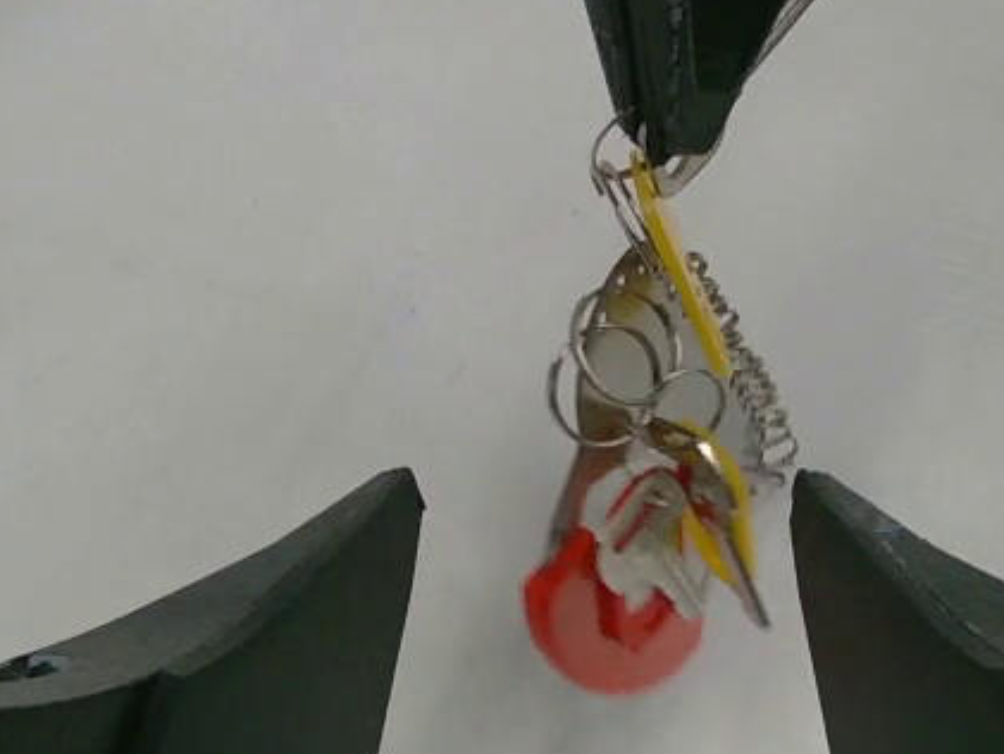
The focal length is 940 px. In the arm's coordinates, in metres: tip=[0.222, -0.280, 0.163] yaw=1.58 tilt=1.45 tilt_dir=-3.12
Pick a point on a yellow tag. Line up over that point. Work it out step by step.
Yellow tag: at (683, 273)
Where the gripper would land: (671, 725)
Offset right in the image ≈ 0.018 m
Offset up in the image ≈ 0.040 m
Image right, in the arm's axes = (cos(yaw), sin(yaw)) = (cos(1.58), sin(1.58)) = (-0.009, 1.000)
Image up, in the arm's axes = (-sin(yaw), cos(yaw)) = (-1.000, -0.009)
Move = offset right × image right + offset up × image up = 0.018 × (-0.009, 1.000) + 0.040 × (-1.000, -0.009) = (-0.040, 0.018) m
Goal = tip + move = (0.222, -0.280) + (-0.040, 0.018) = (0.182, -0.262) m
Distance to move = √((-0.040)² + 0.018²) = 0.044 m
Lined up before the move (within 0.02 m)? 0.044 ≥ 0.02, so no
